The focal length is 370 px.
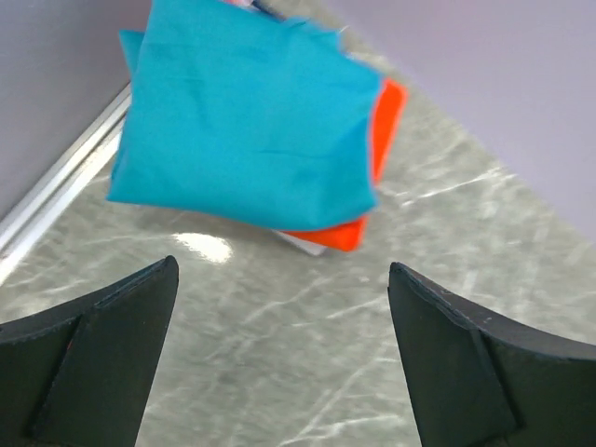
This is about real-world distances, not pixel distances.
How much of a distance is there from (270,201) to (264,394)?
234 millimetres

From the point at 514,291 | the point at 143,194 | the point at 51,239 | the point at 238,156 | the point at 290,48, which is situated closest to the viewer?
the point at 143,194

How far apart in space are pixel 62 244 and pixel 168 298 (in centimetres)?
30.1

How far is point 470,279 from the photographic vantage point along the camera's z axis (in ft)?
1.67

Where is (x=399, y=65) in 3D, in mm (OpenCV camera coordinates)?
(143, -222, 501)

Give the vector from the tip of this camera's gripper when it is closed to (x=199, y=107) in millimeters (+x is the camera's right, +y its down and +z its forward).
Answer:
(-73, -113, 145)

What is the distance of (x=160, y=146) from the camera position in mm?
281

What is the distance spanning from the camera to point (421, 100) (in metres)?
0.52

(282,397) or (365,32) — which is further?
(365,32)

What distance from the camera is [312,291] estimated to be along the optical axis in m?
0.44

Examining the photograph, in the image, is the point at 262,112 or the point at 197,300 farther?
the point at 197,300

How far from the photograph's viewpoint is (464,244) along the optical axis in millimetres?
512

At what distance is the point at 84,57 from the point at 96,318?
31.4cm

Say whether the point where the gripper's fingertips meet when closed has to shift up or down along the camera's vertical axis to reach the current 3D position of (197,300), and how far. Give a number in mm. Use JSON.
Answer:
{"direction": "down", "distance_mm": 65}

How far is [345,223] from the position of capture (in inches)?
14.13

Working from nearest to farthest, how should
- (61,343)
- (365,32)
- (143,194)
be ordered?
(61,343)
(143,194)
(365,32)

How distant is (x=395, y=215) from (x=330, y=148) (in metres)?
0.18

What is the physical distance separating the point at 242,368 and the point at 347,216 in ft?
0.70

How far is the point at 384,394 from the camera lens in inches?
17.92

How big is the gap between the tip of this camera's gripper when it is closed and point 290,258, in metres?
0.29

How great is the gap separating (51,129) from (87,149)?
5.0 cm

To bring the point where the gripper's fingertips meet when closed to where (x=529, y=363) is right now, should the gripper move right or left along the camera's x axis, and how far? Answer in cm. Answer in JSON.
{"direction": "right", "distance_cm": 4.4}

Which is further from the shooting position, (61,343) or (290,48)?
(290,48)

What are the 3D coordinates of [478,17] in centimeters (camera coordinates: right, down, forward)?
(19.5, -22.4, 38.7)

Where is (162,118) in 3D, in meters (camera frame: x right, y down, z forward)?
(-0.104, -0.083, 0.282)

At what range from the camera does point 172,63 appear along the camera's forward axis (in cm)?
28.7

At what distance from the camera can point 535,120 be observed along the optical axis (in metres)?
0.46
